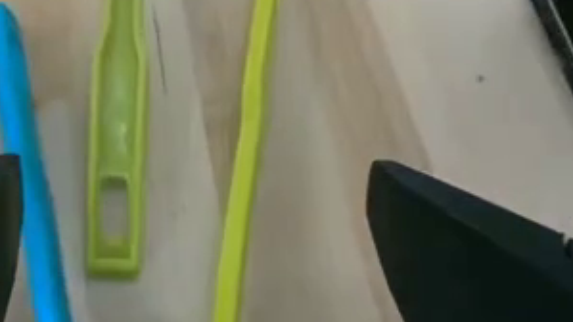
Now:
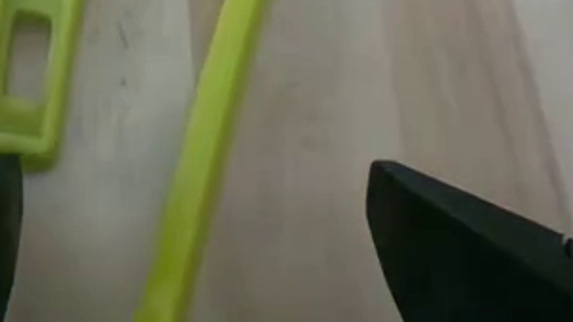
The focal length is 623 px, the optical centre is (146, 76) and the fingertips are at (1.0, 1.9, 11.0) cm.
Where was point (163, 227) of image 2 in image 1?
[214, 305]
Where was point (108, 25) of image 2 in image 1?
[160, 178]
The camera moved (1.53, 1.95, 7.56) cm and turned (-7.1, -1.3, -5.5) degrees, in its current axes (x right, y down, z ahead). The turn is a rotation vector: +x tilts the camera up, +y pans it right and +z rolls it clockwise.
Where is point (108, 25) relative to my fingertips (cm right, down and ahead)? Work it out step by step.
Match in image 1: (160, 178)
Lens distortion: small
Corrected for the turn = (160, 178) rotated by (7.1, 1.3, 5.5) degrees = (168, 102)
Parallax in y = 102 - 25 = 77 px
Pixels from centre = 102 - 76 = 26 px
Depth = (focal length * move down - pixels from centre * move ahead) / parallax = (623 * 1.95 - 26 * 7.56) / 77 = (1214.85 - 196.56) / 77 = 1018.29 / 77 = 13.2 cm
Right of the camera = (x - centre x) * depth / focal length = (108 - 146) * 13.2 / 623 = -0.8 cm
Down from the camera = (y - centre y) * depth / focal length = (25 - 76) * 13.2 / 623 = -1.1 cm
From the fingertips = (right, down, depth) - fingertips = (-0.8, -1.1, 13.2) - (1.0, 1.9, 11.0) = (-1.8, -3.0, 2.2) cm
Between the fingers? no
